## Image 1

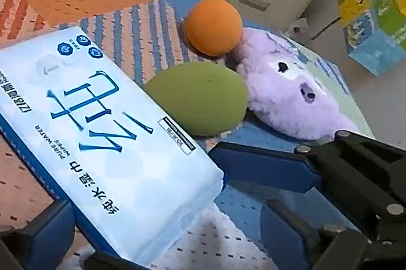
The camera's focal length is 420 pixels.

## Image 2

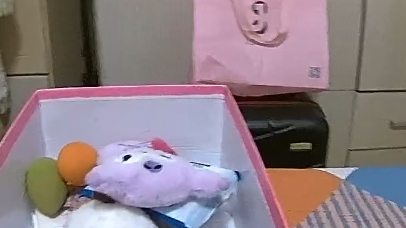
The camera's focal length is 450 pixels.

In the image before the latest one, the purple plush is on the right.
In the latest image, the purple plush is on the left.
